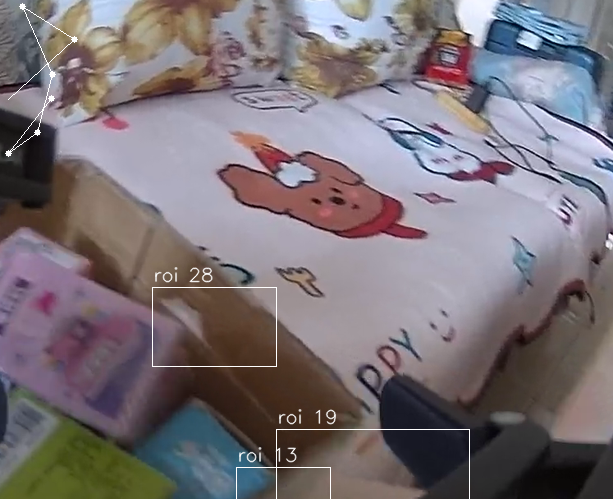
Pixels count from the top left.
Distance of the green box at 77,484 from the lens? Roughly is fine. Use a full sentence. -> As far as I can tell, the green box at 77,484 is 165 mm from the camera.
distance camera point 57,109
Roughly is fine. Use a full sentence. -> Point 57,109 lies at roughly 730 mm from the camera.
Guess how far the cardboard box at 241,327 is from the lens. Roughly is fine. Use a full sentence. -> The cardboard box at 241,327 sits 255 mm from the camera.
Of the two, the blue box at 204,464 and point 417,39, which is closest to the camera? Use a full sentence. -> Between the blue box at 204,464 and point 417,39, the lens is nearest to the blue box at 204,464.
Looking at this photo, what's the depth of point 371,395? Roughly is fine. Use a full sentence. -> Point 371,395 appears at a camera distance of 468 mm.
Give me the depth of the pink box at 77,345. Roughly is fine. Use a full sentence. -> The pink box at 77,345 sits 178 mm from the camera.
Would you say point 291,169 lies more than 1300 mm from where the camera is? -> no
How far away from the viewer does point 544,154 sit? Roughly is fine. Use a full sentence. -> From the viewpoint of this photo, point 544,154 is 1287 mm away.
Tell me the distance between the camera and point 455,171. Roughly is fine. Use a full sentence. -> The camera sees point 455,171 at a depth of 1011 mm.
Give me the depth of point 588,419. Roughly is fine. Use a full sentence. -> Point 588,419 has a depth from the camera of 353 mm.
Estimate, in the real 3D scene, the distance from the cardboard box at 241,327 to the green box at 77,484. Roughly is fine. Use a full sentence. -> Going straight from the cardboard box at 241,327 to the green box at 77,484 covers 106 mm.
